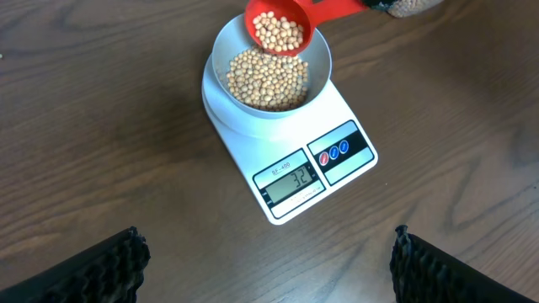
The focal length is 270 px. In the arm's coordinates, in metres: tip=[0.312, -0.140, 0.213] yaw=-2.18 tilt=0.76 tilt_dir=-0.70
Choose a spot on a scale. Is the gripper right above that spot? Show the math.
Scale: at (301, 152)
Going straight down, the gripper lands at: (252, 240)
Gap right in the picture ≈ 0.053 m
Gap up in the picture ≈ 0.097 m
Picture right, in the arm's axes = (cos(yaw), sin(yaw)) = (cos(-2.18), sin(-2.18)) = (-0.572, -0.820)
Picture up, in the arm's axes = (-sin(yaw), cos(yaw)) = (0.820, -0.572)
Move = gap right × picture right + gap up × picture up = 0.053 × (-0.572, -0.820) + 0.097 × (0.820, -0.572) = (0.049, -0.099) m
New position = tip + move = (0.312, -0.140) + (0.049, -0.099) = (0.361, -0.239) m
Length of the move = √(0.049² + (-0.099)²) = 0.110 m
Lined up (within 0.02 m)? 0.110 ≥ 0.02, so no
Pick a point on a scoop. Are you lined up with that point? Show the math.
Scoop: at (309, 13)
Going straight down, the gripper lands at: (252, 240)
Gap right in the picture ≈ 0.037 m
Gap up in the picture ≈ 0.181 m
Picture right, in the arm's axes = (cos(yaw), sin(yaw)) = (cos(-2.18), sin(-2.18)) = (-0.572, -0.820)
Picture up, in the arm's axes = (-sin(yaw), cos(yaw)) = (0.820, -0.572)
Move = gap right × picture right + gap up × picture up = 0.037 × (-0.572, -0.820) + 0.181 × (0.820, -0.572) = (0.127, -0.134) m
New position = tip + move = (0.312, -0.140) + (0.127, -0.134) = (0.439, -0.274) m
Length of the move = √(0.127² + (-0.134)²) = 0.185 m
Lined up (within 0.02 m)? 0.185 ≥ 0.02, so no
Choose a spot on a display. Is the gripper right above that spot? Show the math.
Display: at (296, 180)
Going straight down, the gripper lands at: (252, 240)
Gap right in the picture ≈ 0.048 m
Gap up in the picture ≈ 0.066 m
Picture right, in the arm's axes = (cos(yaw), sin(yaw)) = (cos(-2.18), sin(-2.18)) = (-0.572, -0.820)
Picture up, in the arm's axes = (-sin(yaw), cos(yaw)) = (0.820, -0.572)
Move = gap right × picture right + gap up × picture up = 0.048 × (-0.572, -0.820) + 0.066 × (0.820, -0.572) = (0.027, -0.077) m
New position = tip + move = (0.312, -0.140) + (0.027, -0.077) = (0.339, -0.217) m
Length of the move = √(0.027² + (-0.077)²) = 0.082 m
Lined up (within 0.02 m)? 0.082 ≥ 0.02, so no
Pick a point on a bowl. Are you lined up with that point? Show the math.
Bowl: at (234, 41)
Going straight down, the gripper lands at: (252, 240)
Gap right in the picture ≈ -0.028 m
Gap up in the picture ≈ 0.206 m
Picture right, in the arm's axes = (cos(yaw), sin(yaw)) = (cos(-2.18), sin(-2.18)) = (-0.572, -0.820)
Picture up, in the arm's axes = (-sin(yaw), cos(yaw)) = (0.820, -0.572)
Move = gap right × picture right + gap up × picture up = -0.028 × (-0.572, -0.820) + 0.206 × (0.820, -0.572) = (0.185, -0.095) m
New position = tip + move = (0.312, -0.140) + (0.185, -0.095) = (0.497, -0.235) m
Length of the move = √(0.185² + (-0.095)²) = 0.208 m
Lined up (within 0.02 m)? 0.208 ≥ 0.02, so no
